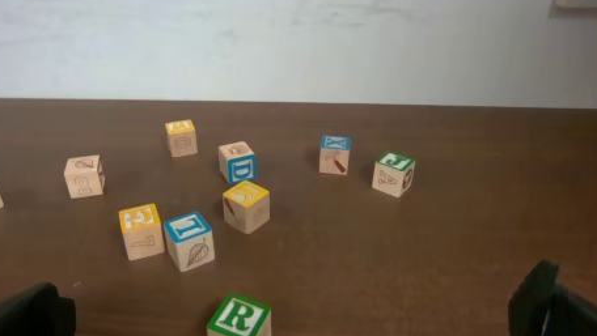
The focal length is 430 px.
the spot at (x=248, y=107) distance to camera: 60 cm.
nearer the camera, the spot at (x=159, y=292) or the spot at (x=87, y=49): The spot at (x=159, y=292).
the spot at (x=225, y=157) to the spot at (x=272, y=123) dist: 15 cm.
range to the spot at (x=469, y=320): 30 cm.
